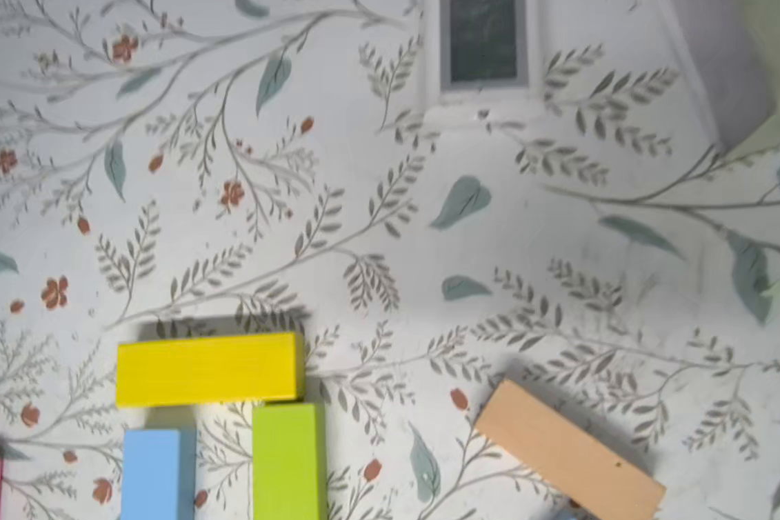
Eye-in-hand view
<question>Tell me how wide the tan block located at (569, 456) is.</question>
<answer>about 0.026 metres</answer>
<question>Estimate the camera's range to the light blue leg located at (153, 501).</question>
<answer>about 0.212 metres</answer>
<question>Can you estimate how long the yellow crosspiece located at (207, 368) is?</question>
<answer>about 0.092 metres</answer>
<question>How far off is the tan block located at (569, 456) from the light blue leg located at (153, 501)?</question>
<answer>about 0.185 metres</answer>
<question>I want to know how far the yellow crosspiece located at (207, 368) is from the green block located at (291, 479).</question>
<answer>about 0.062 metres</answer>
